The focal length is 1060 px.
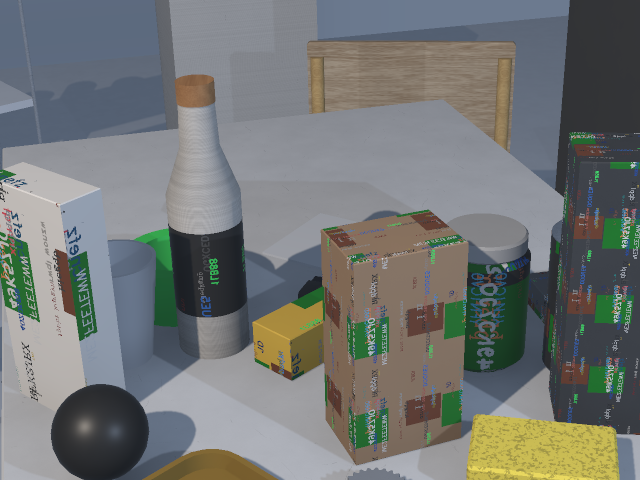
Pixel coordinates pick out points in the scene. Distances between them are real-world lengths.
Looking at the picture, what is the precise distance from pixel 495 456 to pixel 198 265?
28.1 centimetres

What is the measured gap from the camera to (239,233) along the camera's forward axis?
2.789 feet

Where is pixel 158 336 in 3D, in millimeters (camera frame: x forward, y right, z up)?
(915, -140, -83)

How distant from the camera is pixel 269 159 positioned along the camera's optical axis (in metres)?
1.29

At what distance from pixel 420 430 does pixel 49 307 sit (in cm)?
28.2

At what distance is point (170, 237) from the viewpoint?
33.47 inches

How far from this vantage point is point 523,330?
2.781 feet

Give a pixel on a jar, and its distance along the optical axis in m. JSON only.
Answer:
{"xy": [494, 290], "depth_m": 0.812}

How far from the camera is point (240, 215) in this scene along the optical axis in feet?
2.78

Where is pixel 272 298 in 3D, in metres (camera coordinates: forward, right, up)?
(0.971, -0.044, -0.054)

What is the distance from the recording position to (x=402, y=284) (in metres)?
0.70

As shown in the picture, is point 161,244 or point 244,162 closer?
point 161,244

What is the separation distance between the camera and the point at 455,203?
1156mm

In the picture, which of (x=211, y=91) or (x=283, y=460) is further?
(x=211, y=91)

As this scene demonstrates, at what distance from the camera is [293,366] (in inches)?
33.13

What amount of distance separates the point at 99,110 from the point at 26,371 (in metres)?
3.78

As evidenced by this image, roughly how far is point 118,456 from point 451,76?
157.3cm

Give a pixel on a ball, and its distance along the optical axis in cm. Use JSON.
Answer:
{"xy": [99, 432], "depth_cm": 70.1}

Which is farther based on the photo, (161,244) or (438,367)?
(161,244)
